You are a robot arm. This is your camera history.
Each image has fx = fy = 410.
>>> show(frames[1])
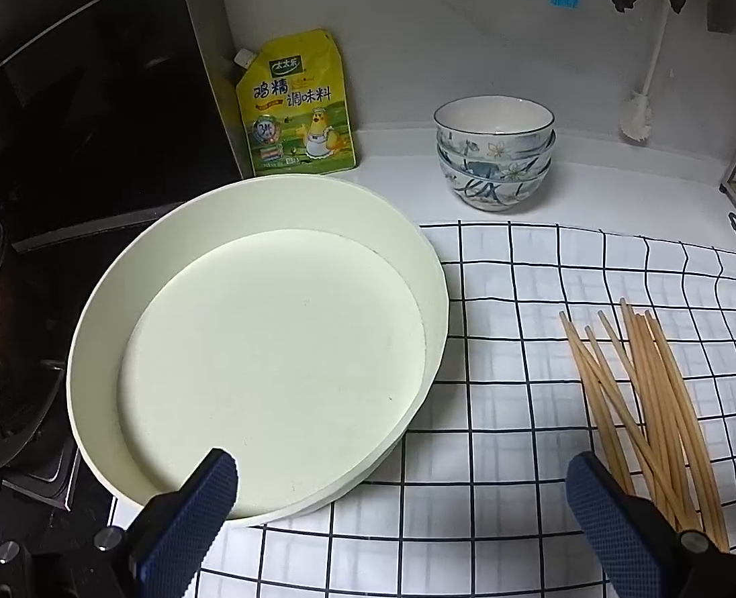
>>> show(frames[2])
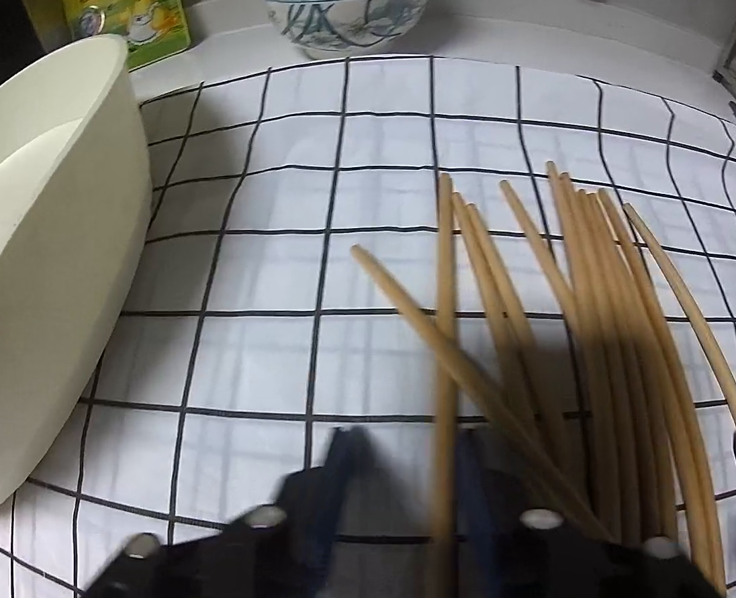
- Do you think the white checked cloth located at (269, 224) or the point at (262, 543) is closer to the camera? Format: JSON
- {"value": "point at (262, 543)"}
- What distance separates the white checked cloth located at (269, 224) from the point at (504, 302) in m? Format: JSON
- {"value_m": 0.104}
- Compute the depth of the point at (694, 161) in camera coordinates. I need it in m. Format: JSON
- {"value_m": 0.183}
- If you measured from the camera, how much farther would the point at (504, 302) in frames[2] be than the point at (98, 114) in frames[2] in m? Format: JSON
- {"value_m": 0.041}
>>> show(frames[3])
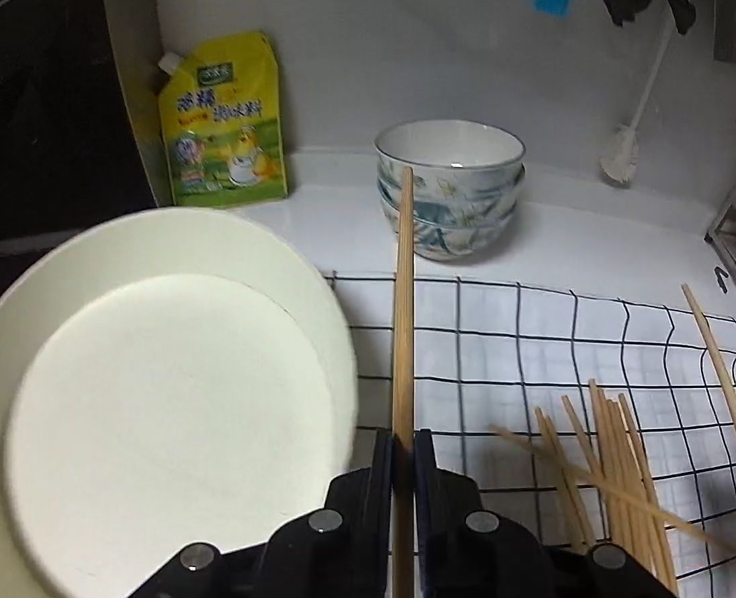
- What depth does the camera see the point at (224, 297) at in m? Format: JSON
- {"value_m": 0.295}
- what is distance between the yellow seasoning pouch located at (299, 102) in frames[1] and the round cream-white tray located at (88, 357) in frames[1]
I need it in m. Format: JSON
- {"value_m": 0.349}
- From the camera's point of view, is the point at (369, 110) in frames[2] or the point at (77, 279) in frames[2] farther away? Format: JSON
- {"value": "point at (369, 110) in frames[2]"}
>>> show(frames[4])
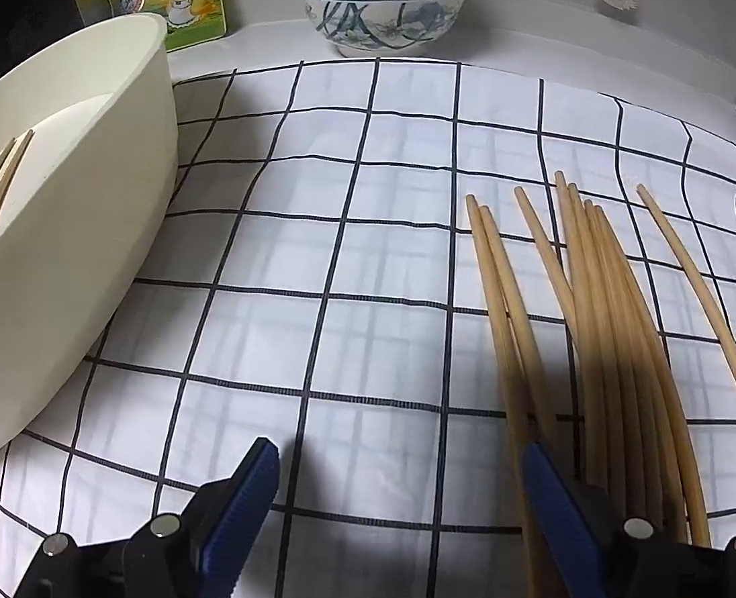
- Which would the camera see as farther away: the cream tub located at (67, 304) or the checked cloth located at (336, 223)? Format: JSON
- {"value": "checked cloth"}
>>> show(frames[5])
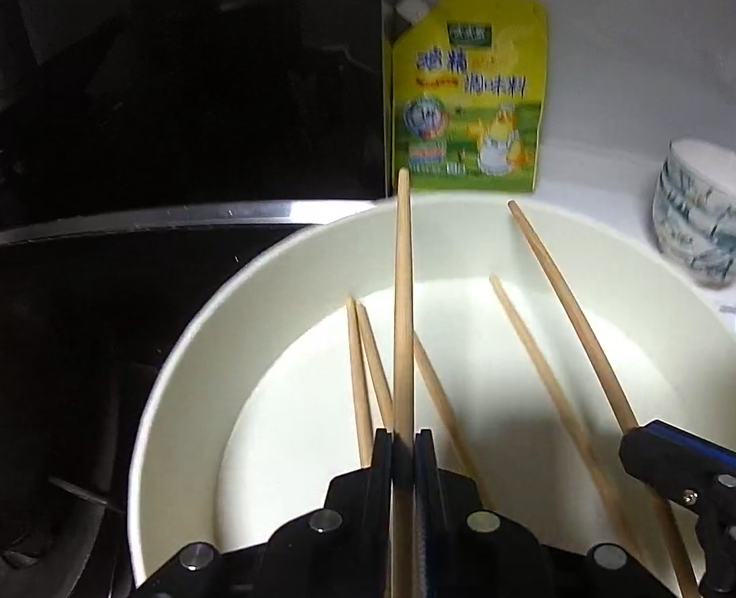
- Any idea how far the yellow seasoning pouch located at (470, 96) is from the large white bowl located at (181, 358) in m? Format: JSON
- {"value_m": 0.284}
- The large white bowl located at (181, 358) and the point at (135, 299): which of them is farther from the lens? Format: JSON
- {"value": "point at (135, 299)"}
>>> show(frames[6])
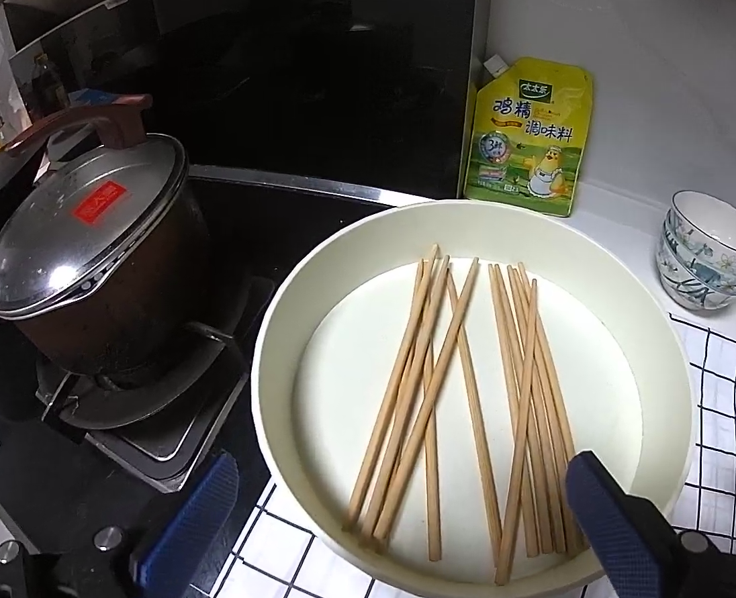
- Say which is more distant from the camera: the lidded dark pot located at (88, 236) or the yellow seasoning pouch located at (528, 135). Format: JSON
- {"value": "yellow seasoning pouch"}
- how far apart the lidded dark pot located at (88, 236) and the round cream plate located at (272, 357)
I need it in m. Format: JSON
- {"value_m": 0.145}
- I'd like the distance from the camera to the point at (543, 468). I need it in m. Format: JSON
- {"value_m": 0.237}
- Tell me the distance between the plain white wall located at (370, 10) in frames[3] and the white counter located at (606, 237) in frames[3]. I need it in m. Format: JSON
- {"value_m": 0.340}
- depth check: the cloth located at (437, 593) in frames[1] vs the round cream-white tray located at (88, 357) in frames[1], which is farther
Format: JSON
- {"value": "round cream-white tray"}
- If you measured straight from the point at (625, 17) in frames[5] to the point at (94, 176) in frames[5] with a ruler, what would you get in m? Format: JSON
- {"value_m": 0.499}
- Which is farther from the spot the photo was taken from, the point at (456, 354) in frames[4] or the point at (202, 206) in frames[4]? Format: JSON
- {"value": "point at (202, 206) in frames[4]"}
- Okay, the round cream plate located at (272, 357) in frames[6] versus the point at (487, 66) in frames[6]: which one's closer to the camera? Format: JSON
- {"value": "round cream plate located at (272, 357) in frames[6]"}
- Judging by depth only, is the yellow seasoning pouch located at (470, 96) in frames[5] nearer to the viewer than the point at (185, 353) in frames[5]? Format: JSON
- {"value": false}
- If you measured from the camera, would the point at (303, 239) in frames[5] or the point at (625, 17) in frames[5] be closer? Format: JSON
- {"value": "point at (303, 239) in frames[5]"}
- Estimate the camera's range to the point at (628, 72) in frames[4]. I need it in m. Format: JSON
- {"value_m": 0.283}
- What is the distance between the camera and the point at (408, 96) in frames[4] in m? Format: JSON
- {"value_m": 0.213}
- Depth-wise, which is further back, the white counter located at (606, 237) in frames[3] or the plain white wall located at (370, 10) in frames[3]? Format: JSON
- {"value": "white counter"}
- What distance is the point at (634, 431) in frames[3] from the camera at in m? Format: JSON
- {"value_m": 0.246}
